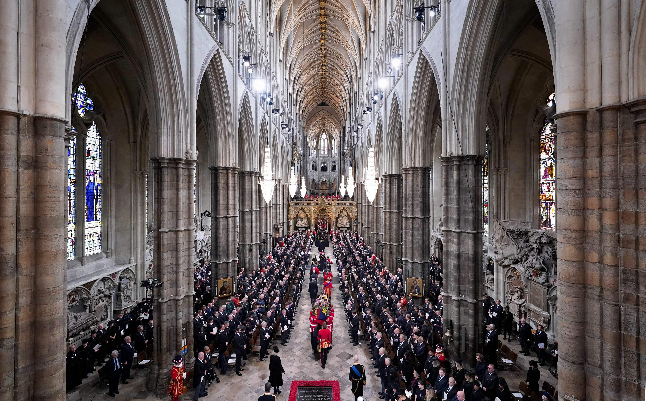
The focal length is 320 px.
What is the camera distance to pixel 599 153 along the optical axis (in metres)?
5.14

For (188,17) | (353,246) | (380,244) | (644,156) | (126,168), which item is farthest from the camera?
(353,246)

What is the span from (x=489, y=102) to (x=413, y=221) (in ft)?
22.3

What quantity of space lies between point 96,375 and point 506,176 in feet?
62.4

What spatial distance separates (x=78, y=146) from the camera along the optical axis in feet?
46.8

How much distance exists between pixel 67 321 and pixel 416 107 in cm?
1734

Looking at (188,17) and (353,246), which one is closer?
(188,17)

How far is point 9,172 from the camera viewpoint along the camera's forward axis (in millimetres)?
4605

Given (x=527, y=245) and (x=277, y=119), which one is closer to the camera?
(x=527, y=245)

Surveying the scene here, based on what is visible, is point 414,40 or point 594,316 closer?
point 594,316

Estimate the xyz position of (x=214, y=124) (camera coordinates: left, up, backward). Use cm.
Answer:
(510, 356, -1475)

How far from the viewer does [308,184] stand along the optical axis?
6725cm

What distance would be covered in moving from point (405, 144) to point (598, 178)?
11.2m

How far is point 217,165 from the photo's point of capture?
15.2m

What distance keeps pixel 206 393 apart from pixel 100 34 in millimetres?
13610

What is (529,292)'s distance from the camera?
1320cm

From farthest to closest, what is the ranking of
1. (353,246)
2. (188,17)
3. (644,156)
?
(353,246), (188,17), (644,156)

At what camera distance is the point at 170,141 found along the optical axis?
1002 cm

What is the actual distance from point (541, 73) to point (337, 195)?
4710 centimetres

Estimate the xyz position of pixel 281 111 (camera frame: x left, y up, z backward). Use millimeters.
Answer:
(4593, 9834, -34656)

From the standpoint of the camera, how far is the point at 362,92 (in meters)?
34.3

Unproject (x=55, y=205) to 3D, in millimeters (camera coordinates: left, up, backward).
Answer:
(4310, -87, -5078)

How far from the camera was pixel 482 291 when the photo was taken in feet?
33.7
